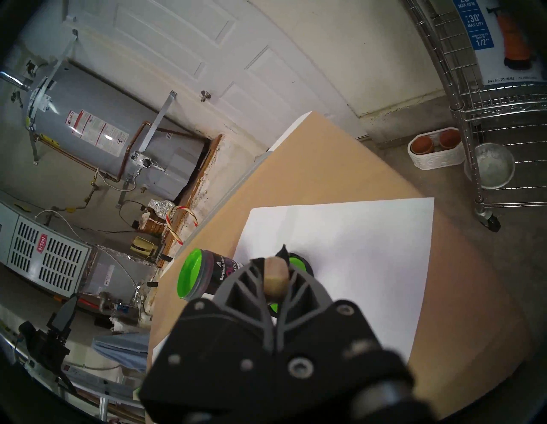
**Which one is deeper in the image, the spot at pixel (109,292) or the spot at pixel (403,342)? Format: JSON**
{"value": "spot at pixel (109,292)"}

**Now find how far the spot at pixel (72,168) is from the spot at pixel (119,316). Give it in feet. Format: JSON**
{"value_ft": 4.4}

**Could you check if the spot at pixel (72,168) is closer to the camera than 3.1 feet? Format: JSON**
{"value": false}

**How far back from the lens is the spot at pixel (309,26), in feet? Format: JSON**
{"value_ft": 2.4}

**How far away does the spot at pixel (137,164) sit from the point where this was shot, in feet? Format: JSON**
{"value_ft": 4.7}

**Which is nearer in depth, the spot at pixel (112,167) or the spot at pixel (119,316)? Format: JSON**
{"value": "spot at pixel (119,316)"}

**Compute the norm of the vector from the spot at pixel (137,164) to the spot at pixel (403,342). Give it in feet. Format: JSON**
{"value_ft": 5.7}

